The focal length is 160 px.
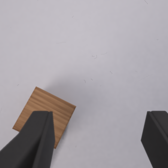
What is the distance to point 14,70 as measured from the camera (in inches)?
5.54

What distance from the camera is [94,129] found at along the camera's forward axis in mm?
143

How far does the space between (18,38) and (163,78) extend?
0.15 meters

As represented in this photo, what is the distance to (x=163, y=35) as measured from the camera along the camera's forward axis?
173 millimetres

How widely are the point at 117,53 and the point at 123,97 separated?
4.3 cm

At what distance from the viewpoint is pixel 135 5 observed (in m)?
0.17

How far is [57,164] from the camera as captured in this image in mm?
133

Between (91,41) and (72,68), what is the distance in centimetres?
3.5

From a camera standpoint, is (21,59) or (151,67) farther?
(151,67)

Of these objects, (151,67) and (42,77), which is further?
(151,67)

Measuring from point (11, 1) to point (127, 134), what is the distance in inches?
6.52

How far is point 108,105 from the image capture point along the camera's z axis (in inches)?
5.88

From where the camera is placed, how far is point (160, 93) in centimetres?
16.1

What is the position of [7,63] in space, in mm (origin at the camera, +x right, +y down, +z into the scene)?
(-68, -18, 141)

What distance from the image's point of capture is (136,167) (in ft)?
0.47

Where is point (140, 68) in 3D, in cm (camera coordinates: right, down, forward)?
(5.7, -1.5, 16.2)
